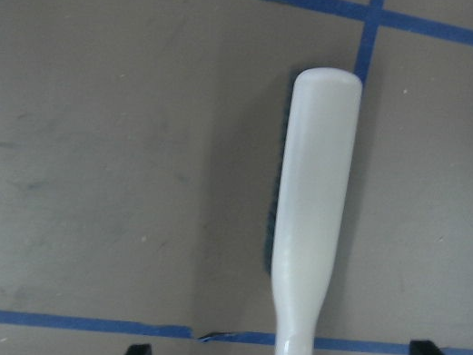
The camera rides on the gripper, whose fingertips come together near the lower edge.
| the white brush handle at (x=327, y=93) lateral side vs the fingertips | right |
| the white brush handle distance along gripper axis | 0.091 m |
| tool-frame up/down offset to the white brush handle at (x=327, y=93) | up by 0.111 m |
